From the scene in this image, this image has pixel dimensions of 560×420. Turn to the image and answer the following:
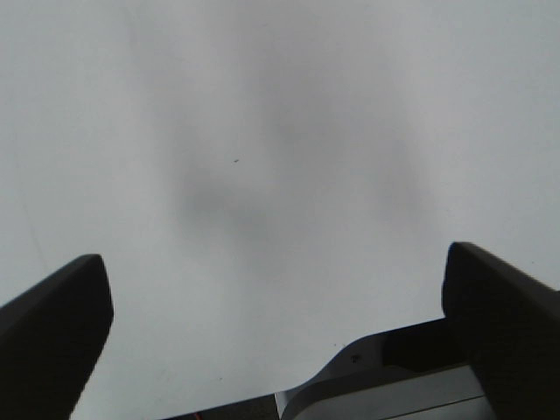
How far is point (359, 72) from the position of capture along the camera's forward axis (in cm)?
28.2

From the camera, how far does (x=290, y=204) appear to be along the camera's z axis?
28.4 cm

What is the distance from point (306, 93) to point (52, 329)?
0.726 feet

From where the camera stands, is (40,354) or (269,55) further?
(269,55)

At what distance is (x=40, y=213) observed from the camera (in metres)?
0.274

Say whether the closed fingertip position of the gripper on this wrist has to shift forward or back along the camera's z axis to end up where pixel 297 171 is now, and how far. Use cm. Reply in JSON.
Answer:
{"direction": "forward", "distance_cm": 16.2}

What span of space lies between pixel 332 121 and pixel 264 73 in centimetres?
5.4

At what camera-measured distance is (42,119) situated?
272mm

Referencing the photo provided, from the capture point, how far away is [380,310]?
0.956ft

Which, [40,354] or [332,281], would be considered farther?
[332,281]

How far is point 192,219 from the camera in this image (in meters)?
0.280

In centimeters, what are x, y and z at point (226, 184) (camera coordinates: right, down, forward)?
(-3.4, -0.4, 28.1)

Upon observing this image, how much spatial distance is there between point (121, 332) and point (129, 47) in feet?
0.595

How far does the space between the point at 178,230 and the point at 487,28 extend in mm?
242

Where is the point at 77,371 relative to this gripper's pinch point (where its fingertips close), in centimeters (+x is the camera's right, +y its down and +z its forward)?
(-4.7, 1.0, -2.0)

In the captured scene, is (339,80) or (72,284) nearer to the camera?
(72,284)

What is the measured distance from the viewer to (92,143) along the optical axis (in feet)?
0.901

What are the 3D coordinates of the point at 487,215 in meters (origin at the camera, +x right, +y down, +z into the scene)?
(0.141, 0.017, 0.293)

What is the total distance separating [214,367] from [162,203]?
11.3 centimetres

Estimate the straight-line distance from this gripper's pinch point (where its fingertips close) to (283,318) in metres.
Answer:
0.175

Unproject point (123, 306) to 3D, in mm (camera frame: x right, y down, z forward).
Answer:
(-100, 75, 280)

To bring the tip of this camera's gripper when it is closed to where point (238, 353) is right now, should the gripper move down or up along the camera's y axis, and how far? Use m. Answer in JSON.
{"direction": "down", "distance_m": 0.075}

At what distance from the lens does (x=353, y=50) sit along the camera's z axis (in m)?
0.281

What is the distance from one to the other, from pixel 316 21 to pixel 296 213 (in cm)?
12.5

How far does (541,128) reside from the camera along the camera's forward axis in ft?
0.956
